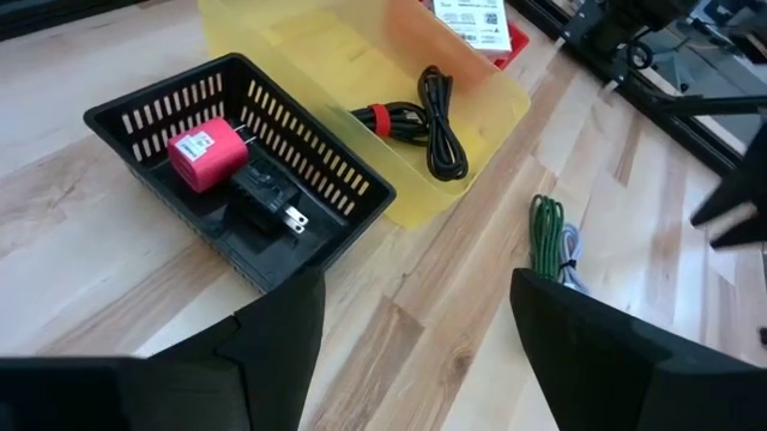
Q: For the fingers to point straight at the translucent yellow bin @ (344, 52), how much horizontal and vertical travel is needed in cm?
A: Move 5.5 centimetres to the left and 8.2 centimetres up.
Q: up/down in my cam frame to face the black basket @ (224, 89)
A: Up, toward the black basket.
Q: How far from the camera would you say the black plug is in cm?
A: Roughly 25.7 centimetres.
Q: how far forward along the gripper's pointing direction is the black basket relative to the finger tips
(in cm)
A: 19.9 centimetres ahead.
Q: Side of the black basket with respect to the end effector: left or right?
A: The answer is left.
Q: What left-right shift would put the TCP in line with the black plug in cm?
A: That's 9.0 centimetres to the left.
